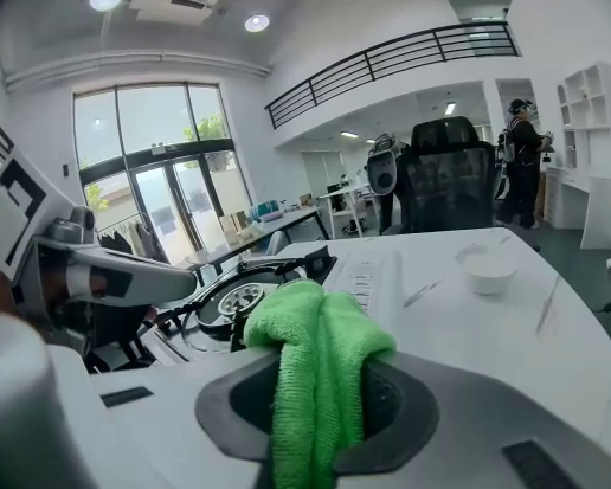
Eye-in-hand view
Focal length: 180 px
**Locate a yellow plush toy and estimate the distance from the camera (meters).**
Not in frame.

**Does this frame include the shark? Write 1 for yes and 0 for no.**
0

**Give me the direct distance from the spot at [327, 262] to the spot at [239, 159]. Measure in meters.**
4.83

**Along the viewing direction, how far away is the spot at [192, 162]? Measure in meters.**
3.55

